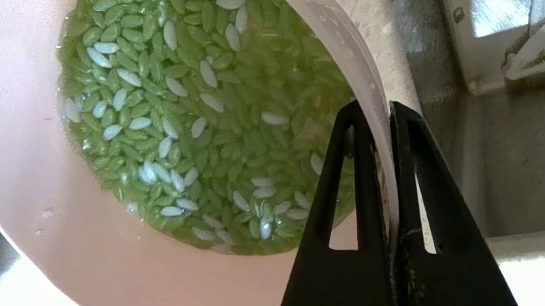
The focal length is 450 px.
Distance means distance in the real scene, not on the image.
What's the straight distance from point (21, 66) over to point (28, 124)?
Best guess: 0.022 m.

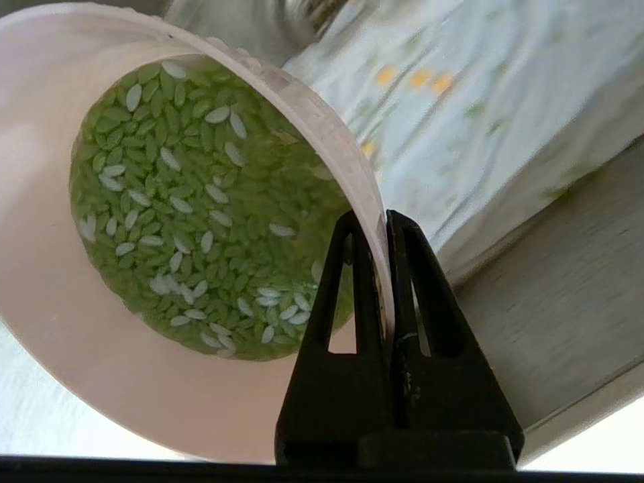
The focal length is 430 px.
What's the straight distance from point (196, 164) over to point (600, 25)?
Best guess: 0.382 m.

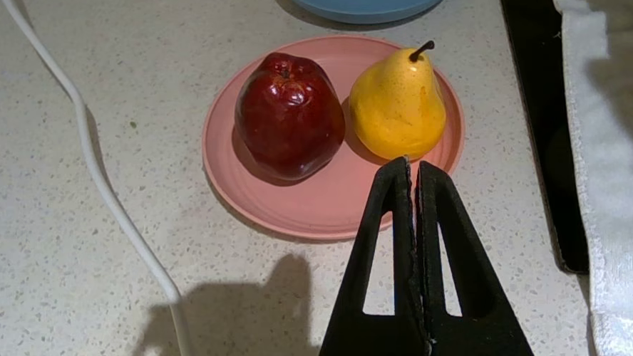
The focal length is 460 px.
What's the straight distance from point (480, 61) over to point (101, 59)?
Best guess: 0.355 m.

